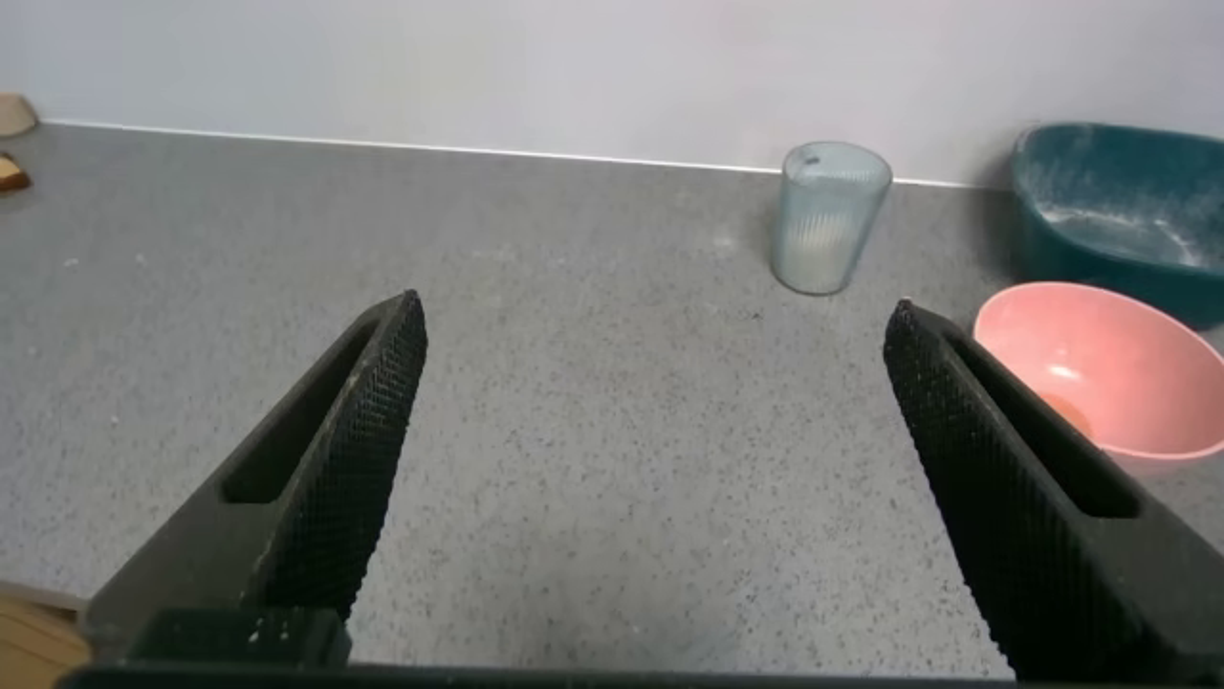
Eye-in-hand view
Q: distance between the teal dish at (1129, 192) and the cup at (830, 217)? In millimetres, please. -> Straight line: 329 mm.
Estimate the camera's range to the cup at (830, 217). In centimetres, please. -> I'd estimate 49.0 cm.
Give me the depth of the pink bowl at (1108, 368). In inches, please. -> It's roughly 17.1 in from the lens.
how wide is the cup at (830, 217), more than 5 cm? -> Yes
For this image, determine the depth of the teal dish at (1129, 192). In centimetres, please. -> Somewhere near 57.6 cm.
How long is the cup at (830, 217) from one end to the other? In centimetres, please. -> I make the cup at (830, 217) about 12.8 cm.
